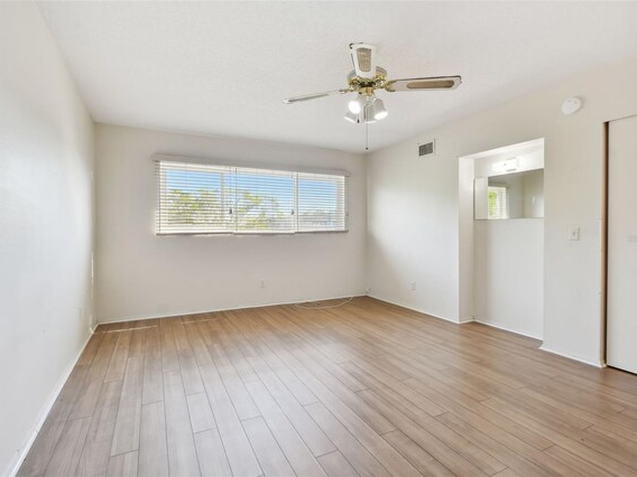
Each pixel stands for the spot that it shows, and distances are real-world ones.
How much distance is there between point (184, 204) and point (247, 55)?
2.60 m

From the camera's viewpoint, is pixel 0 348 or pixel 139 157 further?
pixel 139 157

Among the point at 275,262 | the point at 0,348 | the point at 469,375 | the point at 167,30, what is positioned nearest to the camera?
the point at 0,348

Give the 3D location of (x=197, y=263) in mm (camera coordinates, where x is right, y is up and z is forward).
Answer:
(-1767, -368, 4624)

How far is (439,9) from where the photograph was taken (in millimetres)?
2025

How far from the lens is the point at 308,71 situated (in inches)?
107

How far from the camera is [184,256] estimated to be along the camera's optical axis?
4540mm

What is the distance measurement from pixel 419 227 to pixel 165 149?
3814 millimetres

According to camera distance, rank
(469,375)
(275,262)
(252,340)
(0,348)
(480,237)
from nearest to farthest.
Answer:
(0,348) < (469,375) < (252,340) < (480,237) < (275,262)

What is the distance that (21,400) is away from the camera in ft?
5.45

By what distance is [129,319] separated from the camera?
13.8 feet

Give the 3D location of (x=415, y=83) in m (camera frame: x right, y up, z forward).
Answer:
(0.68, 1.10, 2.30)

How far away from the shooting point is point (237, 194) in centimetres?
481

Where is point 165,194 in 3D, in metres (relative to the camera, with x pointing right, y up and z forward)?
(-2.13, 0.61, 4.38)

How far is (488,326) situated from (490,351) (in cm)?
93

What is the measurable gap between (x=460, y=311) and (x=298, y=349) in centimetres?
224

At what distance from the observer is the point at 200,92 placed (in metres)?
3.12

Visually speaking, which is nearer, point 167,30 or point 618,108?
point 167,30

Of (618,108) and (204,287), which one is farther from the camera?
(204,287)

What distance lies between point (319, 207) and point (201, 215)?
1.94 m

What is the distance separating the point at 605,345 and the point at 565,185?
4.81 ft

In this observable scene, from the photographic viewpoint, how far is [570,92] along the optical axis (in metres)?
3.03

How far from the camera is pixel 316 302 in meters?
5.37
